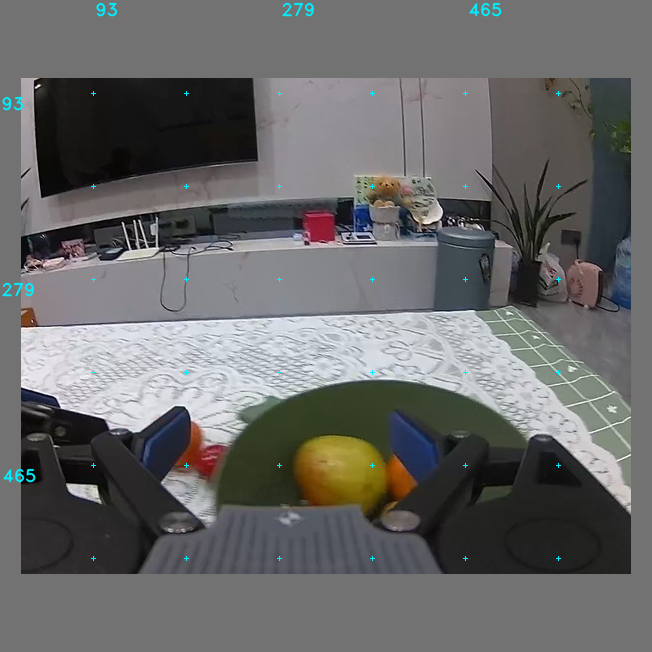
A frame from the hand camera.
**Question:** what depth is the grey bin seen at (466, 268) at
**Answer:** I'd say 5 ft.

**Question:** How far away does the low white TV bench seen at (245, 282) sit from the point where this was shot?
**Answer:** It's about 5 ft away.

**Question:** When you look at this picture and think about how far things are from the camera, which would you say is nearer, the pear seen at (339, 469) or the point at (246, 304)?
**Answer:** The pear seen at (339, 469), by the look of it.

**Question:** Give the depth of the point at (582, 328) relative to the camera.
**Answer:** The depth is 5 ft.

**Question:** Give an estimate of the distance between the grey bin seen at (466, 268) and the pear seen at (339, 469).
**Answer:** Estimated: 4 ft.

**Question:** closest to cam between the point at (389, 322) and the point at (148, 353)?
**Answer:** Going with the point at (148, 353).

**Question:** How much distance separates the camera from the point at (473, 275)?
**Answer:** Its depth is about 5 ft.

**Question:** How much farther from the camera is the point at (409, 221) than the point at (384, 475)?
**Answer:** Just about 5 ft.

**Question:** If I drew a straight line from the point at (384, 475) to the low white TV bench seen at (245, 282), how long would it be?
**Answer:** Roughly 5 ft.

